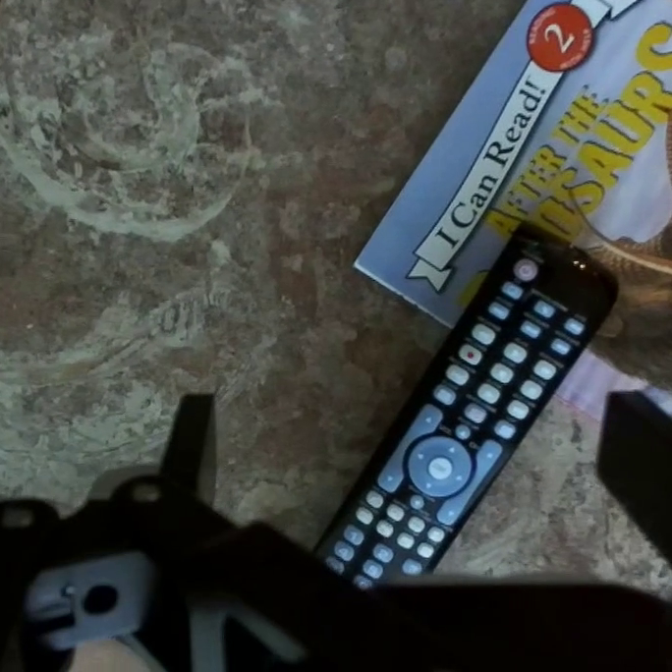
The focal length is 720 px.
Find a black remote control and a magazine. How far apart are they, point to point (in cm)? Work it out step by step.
Black remote control: at (541, 305), depth ~ 26.6 cm
Magazine: at (633, 138), depth ~ 28.3 cm
Difference in the image plane ~ 7.8 cm
Depth difference = 28.3 - 26.6 = 1.7 cm
Distance = sqrt(difference in the image plane**2 + depth difference**2) = sqrt(7.8**2 + 1.7**2) = 8.0 cm
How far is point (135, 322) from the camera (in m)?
0.321
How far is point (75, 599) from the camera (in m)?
0.112
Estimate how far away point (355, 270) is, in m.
0.306
